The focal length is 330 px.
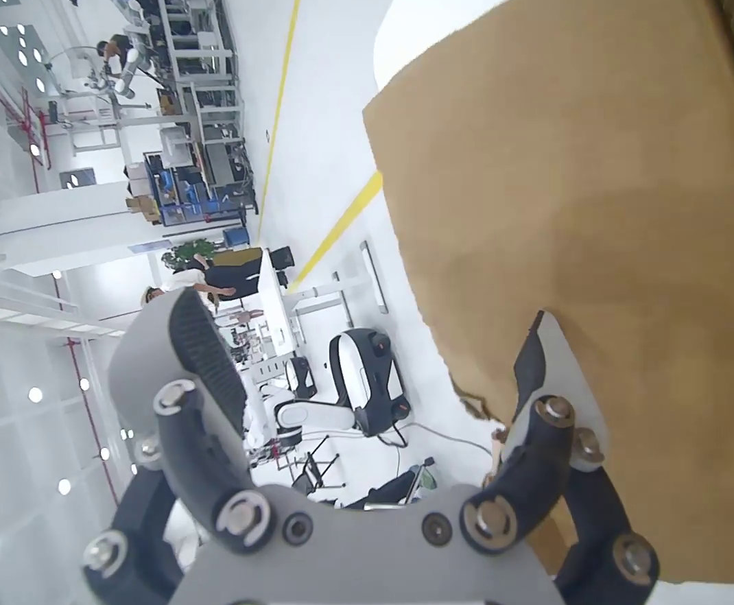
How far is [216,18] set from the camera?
12.468 ft

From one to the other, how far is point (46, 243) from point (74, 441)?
314.6 cm

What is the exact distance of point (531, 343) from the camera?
0.107 metres

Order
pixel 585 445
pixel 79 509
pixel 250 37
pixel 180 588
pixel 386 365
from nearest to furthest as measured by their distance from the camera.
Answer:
pixel 180 588
pixel 585 445
pixel 386 365
pixel 250 37
pixel 79 509

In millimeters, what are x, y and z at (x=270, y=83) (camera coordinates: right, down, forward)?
(-898, -2037, 2971)

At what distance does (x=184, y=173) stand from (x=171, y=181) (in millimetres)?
214

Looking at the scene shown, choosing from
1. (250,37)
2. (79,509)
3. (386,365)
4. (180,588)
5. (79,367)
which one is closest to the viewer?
(180,588)

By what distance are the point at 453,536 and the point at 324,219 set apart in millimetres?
2698

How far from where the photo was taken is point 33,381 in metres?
4.509

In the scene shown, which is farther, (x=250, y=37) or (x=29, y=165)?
(x=29, y=165)

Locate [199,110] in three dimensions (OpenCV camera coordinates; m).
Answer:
(-2.258, -2.586, 4.308)

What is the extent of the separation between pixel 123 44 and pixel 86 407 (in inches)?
217.13

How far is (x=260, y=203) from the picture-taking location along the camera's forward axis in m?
4.851

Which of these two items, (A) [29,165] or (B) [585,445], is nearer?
(B) [585,445]

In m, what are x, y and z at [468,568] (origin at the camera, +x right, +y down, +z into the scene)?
(0.017, 0.045, 0.053)

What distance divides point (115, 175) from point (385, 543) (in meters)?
6.951

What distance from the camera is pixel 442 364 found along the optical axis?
1.677 metres

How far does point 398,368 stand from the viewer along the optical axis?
7.082 ft

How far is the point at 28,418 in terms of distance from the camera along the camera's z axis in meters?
4.230

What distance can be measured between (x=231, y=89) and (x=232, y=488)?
17.672 ft

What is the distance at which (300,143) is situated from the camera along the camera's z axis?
267.8cm

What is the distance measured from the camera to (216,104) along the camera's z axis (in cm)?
453.4

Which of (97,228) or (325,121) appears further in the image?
(97,228)
